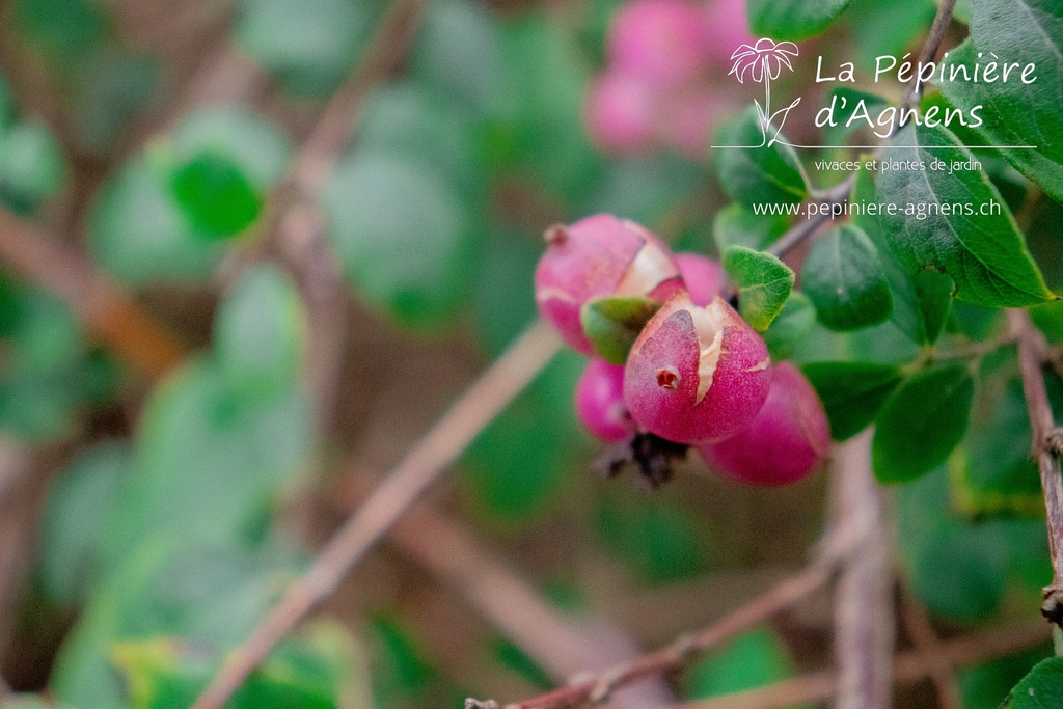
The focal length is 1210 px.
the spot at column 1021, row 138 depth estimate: 0.090 meters
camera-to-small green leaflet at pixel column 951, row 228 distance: 0.093 meters
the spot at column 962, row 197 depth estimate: 0.092 meters
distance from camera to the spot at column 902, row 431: 0.112 meters
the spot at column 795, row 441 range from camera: 0.100 meters
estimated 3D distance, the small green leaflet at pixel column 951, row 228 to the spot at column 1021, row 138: 0.008 meters
